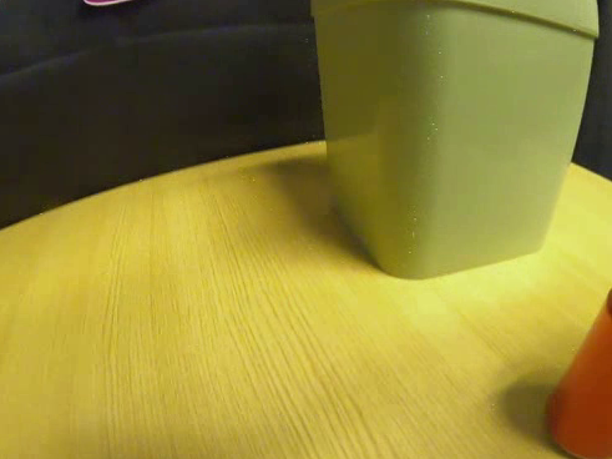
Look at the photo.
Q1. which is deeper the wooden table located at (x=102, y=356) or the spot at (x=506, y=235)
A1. the spot at (x=506, y=235)

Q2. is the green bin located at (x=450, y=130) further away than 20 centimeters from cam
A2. yes

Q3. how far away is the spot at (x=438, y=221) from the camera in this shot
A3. approx. 29.0 centimeters

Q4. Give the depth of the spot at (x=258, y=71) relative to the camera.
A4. approx. 52.9 centimeters

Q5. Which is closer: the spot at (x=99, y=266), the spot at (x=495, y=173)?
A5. the spot at (x=495, y=173)

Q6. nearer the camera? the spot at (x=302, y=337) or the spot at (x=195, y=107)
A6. the spot at (x=302, y=337)

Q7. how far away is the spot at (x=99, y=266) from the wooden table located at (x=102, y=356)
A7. approx. 14.9 centimeters

